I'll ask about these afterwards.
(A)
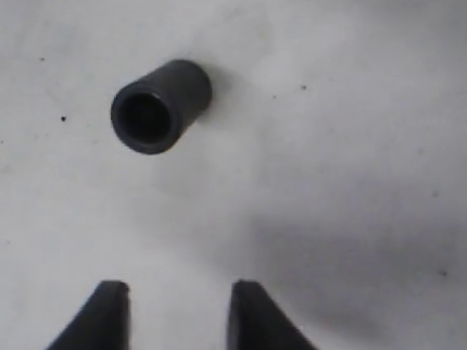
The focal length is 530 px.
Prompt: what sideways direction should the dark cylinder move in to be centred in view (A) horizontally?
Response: right

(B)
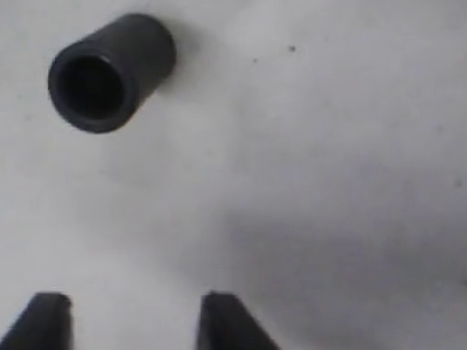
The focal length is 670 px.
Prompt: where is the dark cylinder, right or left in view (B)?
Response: left

